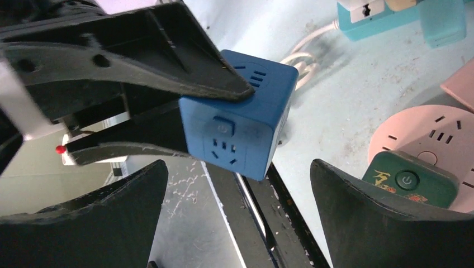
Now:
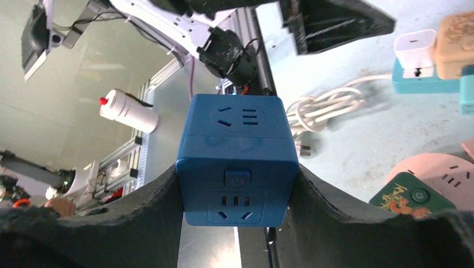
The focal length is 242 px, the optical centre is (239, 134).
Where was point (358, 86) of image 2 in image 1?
[307, 47]
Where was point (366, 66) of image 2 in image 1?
[309, 19]
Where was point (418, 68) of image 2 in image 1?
[366, 5]
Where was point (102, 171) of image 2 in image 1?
hidden
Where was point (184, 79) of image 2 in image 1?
hidden
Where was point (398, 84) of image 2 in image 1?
[348, 32]
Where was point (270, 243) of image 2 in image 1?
[272, 249]
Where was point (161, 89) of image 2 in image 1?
hidden
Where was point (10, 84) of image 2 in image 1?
out of view
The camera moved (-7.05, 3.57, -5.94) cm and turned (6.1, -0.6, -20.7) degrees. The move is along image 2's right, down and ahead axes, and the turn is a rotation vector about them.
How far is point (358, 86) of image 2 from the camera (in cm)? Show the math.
Match in image 1: (307, 47)
Lens distortion: small
Corrected for the turn = (307, 47) rotated by (-6.1, 0.6, 20.7) degrees = (329, 103)
Shift in x = 329 − 358 = -29 px
Pixels from centre = 329 − 239 = 90 px
Depth = (focal length × move right − pixels from centre × move ahead) / shift = (242 × (-7.05) − 90 × (-5.94)) / (-29) = (-1706.1 − (-534.6)) / (-29) = -1171.5 / (-29) = 40.4 cm
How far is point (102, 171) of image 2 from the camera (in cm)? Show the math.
Match in image 1: hidden, so can't triangulate
Depth by eye ≈ 91.6 cm
